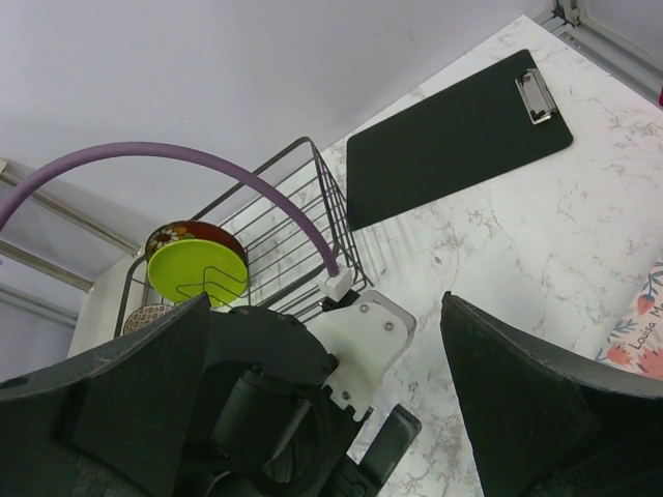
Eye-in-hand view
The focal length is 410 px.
depth to pixel x=467, y=203: 50 cm
depth to pixel x=188, y=231: 60 cm
pixel x=346, y=138 range from camera: 73 cm
pixel x=655, y=145 observed depth: 41 cm
pixel x=164, y=418 camera distance: 11 cm
